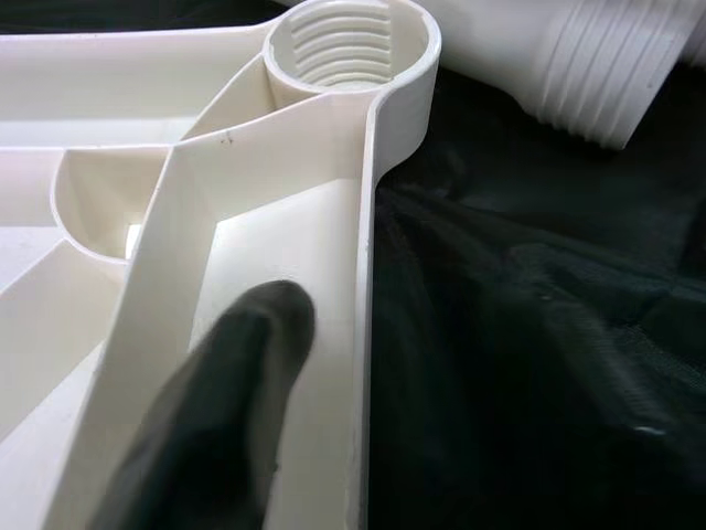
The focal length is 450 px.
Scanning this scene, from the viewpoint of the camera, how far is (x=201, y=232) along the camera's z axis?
0.14 m

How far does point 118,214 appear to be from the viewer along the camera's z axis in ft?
0.48

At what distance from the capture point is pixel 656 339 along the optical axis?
0.11 metres

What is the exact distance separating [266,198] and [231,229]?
0.02m

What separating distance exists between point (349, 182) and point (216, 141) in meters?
0.04

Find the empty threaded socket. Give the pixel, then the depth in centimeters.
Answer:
(351,46), 16.1 centimeters

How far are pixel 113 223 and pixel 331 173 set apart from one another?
0.07 meters

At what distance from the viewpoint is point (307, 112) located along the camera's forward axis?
5.24 inches

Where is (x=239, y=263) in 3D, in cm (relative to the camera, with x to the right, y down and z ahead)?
(-3.8, 0.0, 14.2)

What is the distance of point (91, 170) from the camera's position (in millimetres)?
139

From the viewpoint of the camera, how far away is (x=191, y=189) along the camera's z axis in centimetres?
14.0

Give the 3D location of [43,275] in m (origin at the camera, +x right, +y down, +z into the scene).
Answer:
(-0.088, 0.004, 0.123)

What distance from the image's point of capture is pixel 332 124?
0.14 meters

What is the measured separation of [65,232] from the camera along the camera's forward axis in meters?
0.13
